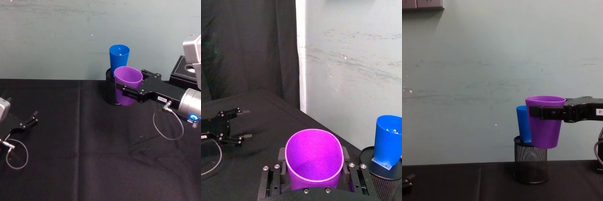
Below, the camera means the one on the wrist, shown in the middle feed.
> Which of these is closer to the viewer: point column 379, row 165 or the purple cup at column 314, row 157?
It looks like the purple cup at column 314, row 157 is nearer.
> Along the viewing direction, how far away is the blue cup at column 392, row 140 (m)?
The blue cup at column 392, row 140 sits about 0.278 meters away.
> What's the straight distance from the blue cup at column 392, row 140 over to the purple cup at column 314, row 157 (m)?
Best guess: 0.176 meters.
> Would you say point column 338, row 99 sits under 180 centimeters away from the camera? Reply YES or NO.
YES
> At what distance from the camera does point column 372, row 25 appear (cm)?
Estimated at 62.6 centimeters.
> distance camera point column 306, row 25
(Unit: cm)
Approximately 94.4 centimeters.
